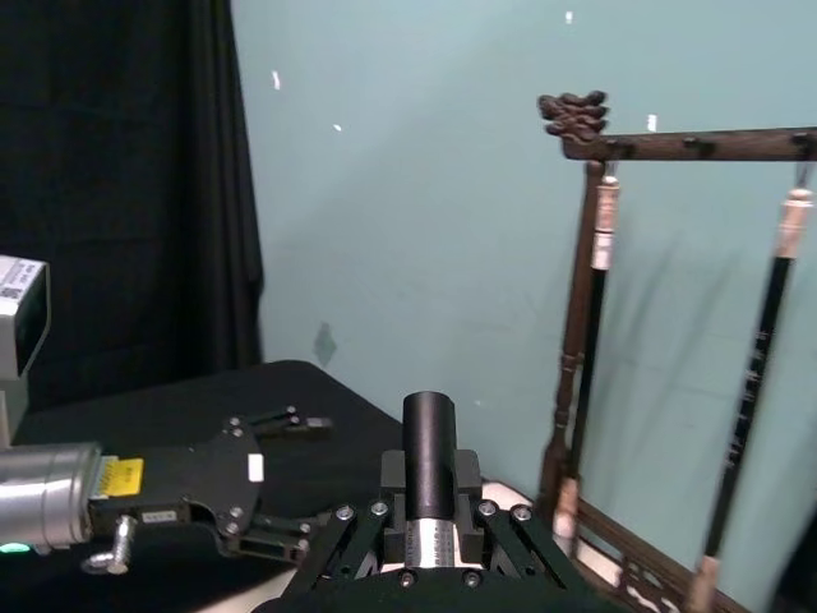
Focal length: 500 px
width across the cap: 16 millimetres.
the cap max extent: 40 millimetres.
depth of the cap: 162 millimetres.
